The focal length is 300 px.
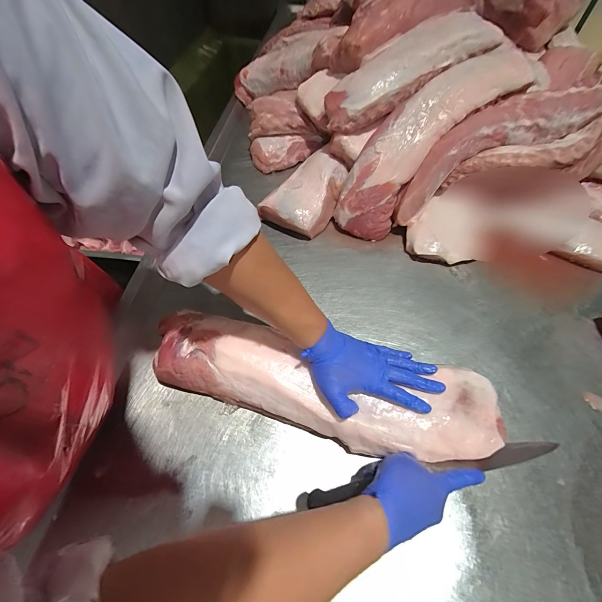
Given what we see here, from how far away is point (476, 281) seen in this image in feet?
1.959

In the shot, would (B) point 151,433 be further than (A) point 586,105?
No

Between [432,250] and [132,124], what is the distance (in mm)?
539

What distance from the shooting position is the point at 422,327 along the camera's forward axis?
1.755ft

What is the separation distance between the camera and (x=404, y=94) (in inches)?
23.37

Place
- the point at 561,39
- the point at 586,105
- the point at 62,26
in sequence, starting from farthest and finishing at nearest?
1. the point at 561,39
2. the point at 586,105
3. the point at 62,26

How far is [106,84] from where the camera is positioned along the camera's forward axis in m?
0.211

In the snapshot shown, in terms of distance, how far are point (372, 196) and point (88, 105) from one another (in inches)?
19.75

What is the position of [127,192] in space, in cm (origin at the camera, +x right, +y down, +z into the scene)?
(-13.6, -8.5, 23.8)

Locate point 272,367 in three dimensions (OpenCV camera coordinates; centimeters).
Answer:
(-4.0, 9.2, 41.7)

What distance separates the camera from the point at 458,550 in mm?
364

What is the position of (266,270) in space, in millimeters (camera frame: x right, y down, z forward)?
(-38, -34, 333)

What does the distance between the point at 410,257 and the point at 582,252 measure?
1.132 feet

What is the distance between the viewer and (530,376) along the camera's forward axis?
49.2 centimetres

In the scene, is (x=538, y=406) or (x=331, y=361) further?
(x=538, y=406)

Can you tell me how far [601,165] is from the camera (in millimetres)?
658

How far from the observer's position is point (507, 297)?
57.5 cm

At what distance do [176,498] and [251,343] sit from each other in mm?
216

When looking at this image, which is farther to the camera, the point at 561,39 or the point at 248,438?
the point at 561,39

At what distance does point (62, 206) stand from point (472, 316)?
60.4 centimetres

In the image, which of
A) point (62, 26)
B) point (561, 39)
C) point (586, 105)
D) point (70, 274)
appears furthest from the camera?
point (561, 39)

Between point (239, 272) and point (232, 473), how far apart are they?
27.9cm

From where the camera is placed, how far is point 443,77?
0.605 m
